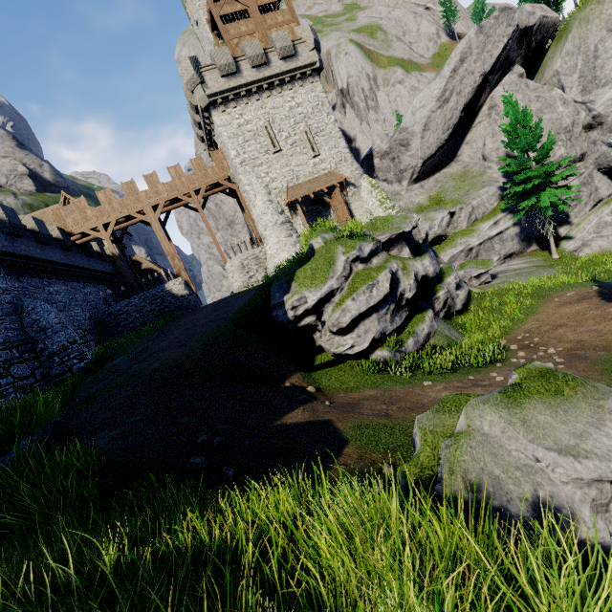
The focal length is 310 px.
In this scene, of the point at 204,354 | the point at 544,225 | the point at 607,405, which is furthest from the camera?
the point at 544,225

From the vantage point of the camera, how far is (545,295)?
1806cm

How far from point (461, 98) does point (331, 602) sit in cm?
3743

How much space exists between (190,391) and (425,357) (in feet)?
30.6

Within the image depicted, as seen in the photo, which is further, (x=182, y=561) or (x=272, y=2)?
(x=272, y=2)

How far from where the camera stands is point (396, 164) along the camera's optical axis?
1312 inches

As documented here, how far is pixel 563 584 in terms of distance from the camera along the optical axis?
1980 millimetres

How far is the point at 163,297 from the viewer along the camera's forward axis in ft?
85.4

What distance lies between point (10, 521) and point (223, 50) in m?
29.8

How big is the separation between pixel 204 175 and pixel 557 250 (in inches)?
1242

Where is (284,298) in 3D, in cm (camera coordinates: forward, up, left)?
(1263, 30, 89)

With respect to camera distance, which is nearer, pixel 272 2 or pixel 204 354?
pixel 204 354

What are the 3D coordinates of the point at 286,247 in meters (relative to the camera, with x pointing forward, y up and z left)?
(25.27, 4.86, 1.62)

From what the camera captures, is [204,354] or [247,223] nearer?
[204,354]

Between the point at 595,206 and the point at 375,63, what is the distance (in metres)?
40.5

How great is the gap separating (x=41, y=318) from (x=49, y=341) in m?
1.38

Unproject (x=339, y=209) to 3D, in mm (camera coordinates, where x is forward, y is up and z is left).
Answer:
(26328, 8269, -2921)

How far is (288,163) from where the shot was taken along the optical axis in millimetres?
25812

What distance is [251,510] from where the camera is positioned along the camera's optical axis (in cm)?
355

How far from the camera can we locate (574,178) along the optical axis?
88.3ft

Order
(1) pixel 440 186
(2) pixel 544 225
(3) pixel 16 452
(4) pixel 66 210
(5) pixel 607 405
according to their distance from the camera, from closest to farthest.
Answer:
1. (5) pixel 607 405
2. (3) pixel 16 452
3. (2) pixel 544 225
4. (1) pixel 440 186
5. (4) pixel 66 210

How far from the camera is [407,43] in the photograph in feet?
172

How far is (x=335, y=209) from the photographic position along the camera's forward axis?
26.5m
